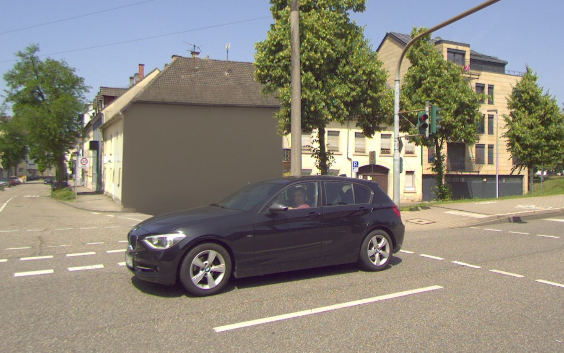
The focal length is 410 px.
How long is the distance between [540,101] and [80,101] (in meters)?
40.5

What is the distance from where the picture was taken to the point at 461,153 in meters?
36.8

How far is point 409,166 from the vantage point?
3424 cm

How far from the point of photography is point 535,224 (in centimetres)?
1118

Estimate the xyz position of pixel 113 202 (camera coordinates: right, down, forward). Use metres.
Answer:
(-12.09, 1.74, 29.87)

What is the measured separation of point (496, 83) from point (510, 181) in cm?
914

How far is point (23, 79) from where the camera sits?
126 feet

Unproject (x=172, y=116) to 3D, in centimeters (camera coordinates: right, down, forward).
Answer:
(-715, -377, 2696)

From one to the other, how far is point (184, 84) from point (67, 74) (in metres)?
18.5

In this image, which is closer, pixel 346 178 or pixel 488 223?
pixel 488 223

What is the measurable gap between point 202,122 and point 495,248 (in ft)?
73.5

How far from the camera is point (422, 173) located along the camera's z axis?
35.4 metres

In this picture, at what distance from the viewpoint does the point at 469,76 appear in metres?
35.8

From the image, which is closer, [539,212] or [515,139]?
[539,212]

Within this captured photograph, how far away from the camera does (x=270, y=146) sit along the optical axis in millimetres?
28300

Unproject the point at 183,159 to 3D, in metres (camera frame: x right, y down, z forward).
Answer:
(-6.52, -1.09, 27.24)

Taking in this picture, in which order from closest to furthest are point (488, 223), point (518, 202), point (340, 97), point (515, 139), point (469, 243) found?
1. point (469, 243)
2. point (488, 223)
3. point (518, 202)
4. point (340, 97)
5. point (515, 139)

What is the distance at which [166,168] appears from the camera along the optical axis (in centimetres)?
2708

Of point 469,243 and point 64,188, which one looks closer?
point 469,243

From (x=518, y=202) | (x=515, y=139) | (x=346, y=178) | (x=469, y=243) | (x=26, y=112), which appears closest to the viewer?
(x=469, y=243)

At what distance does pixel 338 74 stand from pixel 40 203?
24.8m

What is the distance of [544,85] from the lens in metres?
24.9

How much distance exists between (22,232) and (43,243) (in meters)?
2.81
